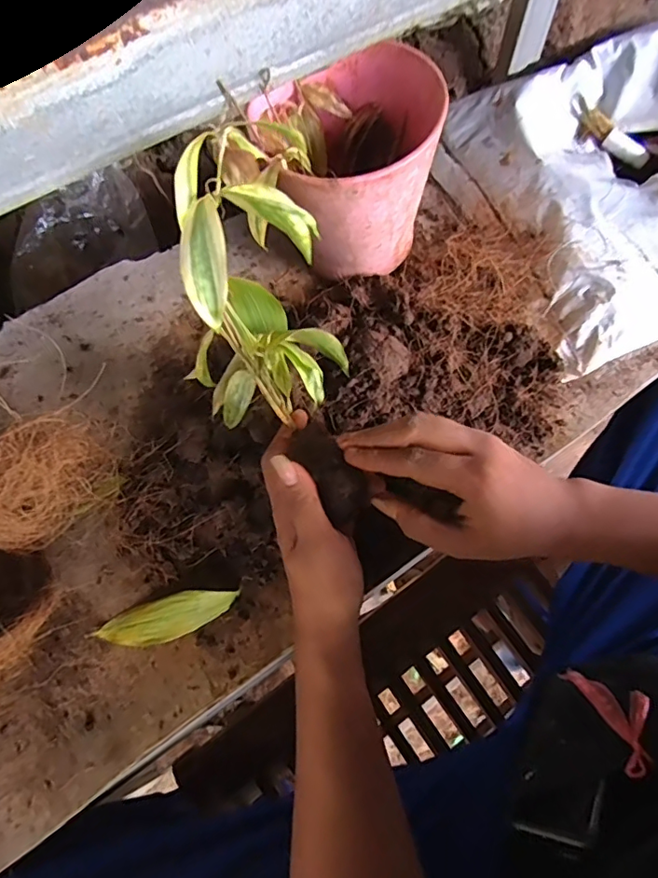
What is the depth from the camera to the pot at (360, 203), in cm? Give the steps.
Edge pixels: (313, 73), (396, 268)
True size parallel to the image plane ≈ 18.3 cm
Apparent size = √((396 − 313)² + (268 − 73)²) = 212 px
Focal length ≈ 520 px
Depth = focal length × true size / apparent size = 520 × 18.3 / 212 = 44.9 cm
